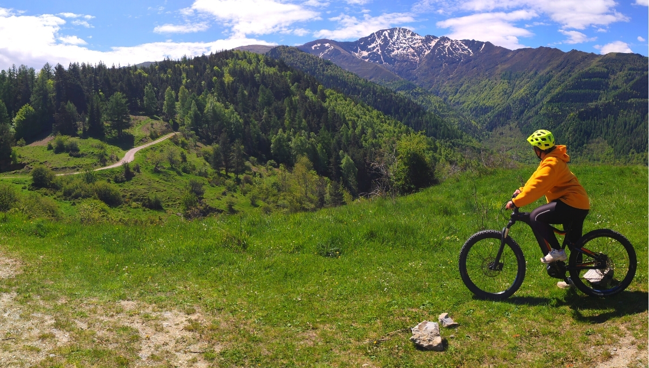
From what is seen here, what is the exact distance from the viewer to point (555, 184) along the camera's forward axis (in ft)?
21.0

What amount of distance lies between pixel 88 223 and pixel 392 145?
3183 cm

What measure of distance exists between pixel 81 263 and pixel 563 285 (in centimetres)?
1030

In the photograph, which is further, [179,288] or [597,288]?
[179,288]

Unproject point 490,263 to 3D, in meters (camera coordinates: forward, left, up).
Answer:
(7.29, -3.00, -1.43)

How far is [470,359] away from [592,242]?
3.11 m

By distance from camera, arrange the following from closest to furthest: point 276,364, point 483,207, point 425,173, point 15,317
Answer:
1. point 276,364
2. point 15,317
3. point 483,207
4. point 425,173

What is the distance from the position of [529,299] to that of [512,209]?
158 cm

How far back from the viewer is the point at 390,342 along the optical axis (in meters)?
5.93

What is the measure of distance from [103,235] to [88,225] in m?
1.90

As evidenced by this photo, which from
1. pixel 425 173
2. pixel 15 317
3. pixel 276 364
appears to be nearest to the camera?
pixel 276 364

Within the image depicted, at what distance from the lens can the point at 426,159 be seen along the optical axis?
96.3ft

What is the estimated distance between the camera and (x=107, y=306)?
285 inches

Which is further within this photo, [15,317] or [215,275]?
[215,275]

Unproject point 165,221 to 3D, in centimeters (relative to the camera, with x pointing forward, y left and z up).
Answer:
(1386, 547, -129)

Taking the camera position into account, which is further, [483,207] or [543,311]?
[483,207]

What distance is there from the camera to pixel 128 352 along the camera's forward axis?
5734mm

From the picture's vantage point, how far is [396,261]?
9367mm

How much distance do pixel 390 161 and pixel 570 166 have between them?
11038 millimetres

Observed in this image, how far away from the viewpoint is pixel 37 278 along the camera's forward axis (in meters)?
8.52

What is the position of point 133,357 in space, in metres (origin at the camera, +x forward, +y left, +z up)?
(5.58, 2.64, -2.40)

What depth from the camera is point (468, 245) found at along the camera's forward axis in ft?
24.0

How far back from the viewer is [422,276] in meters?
8.35
